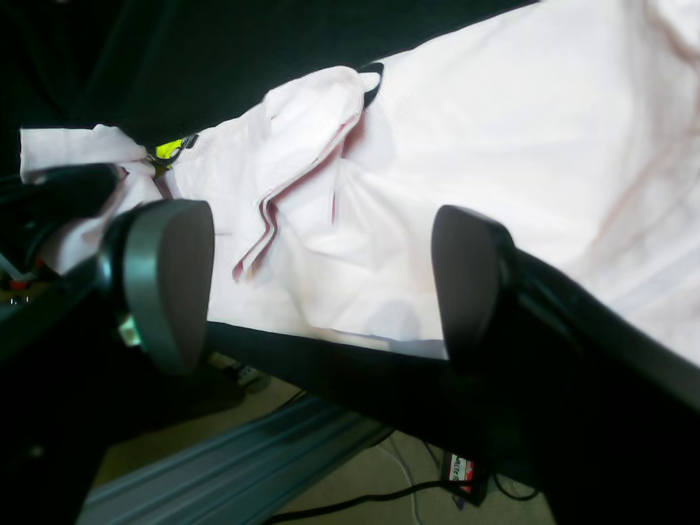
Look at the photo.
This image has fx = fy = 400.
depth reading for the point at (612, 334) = 0.06 m.
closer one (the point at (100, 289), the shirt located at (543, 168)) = The point at (100, 289).
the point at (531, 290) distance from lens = 0.07 m.
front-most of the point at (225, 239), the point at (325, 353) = The point at (325, 353).
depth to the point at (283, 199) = 0.27 m.
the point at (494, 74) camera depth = 0.20 m.
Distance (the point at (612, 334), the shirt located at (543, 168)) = 0.15 m.
